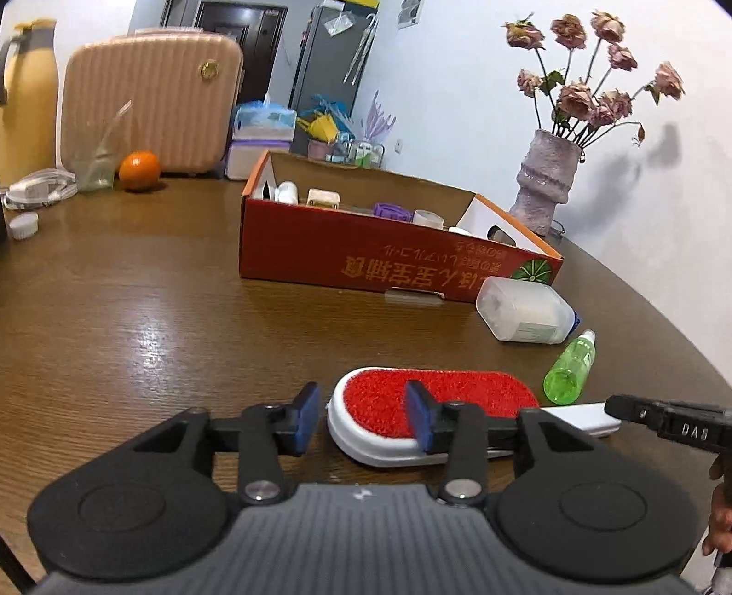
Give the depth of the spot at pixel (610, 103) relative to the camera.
0.49 meters.
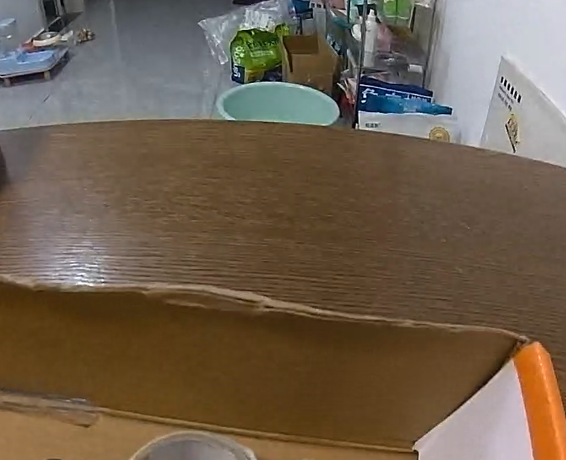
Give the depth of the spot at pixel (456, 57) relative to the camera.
1.48 meters.
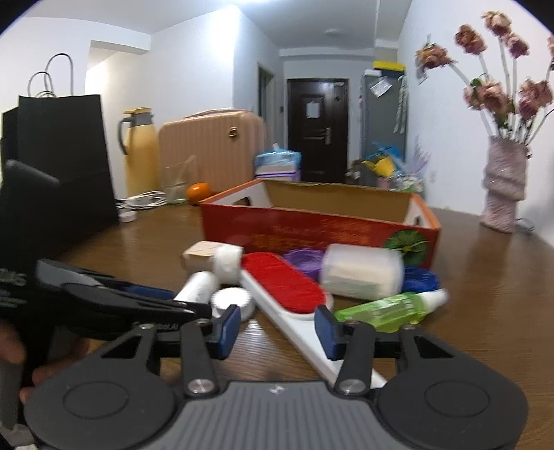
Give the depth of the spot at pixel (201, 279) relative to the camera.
0.26 meters.
